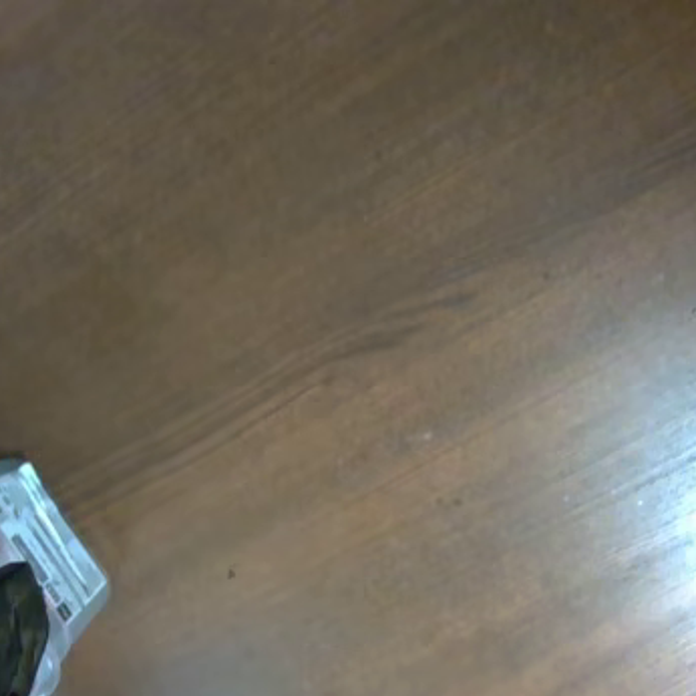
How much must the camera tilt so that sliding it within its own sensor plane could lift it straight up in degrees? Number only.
82
